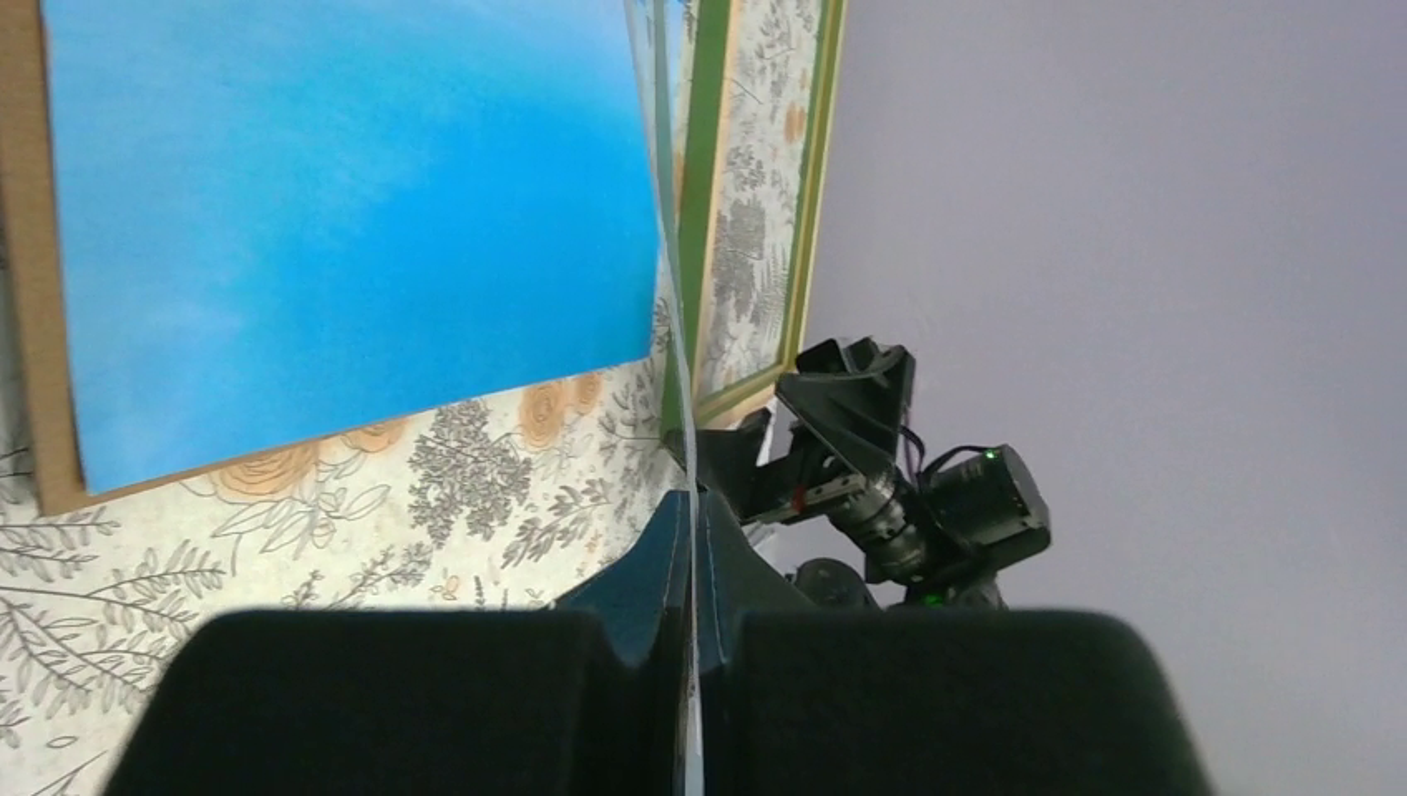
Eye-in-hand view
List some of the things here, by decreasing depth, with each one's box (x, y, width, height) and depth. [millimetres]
green wooden frame: [664, 0, 182, 430]; 430 mm
blue paper sheet: [43, 0, 614, 493]; 188 mm

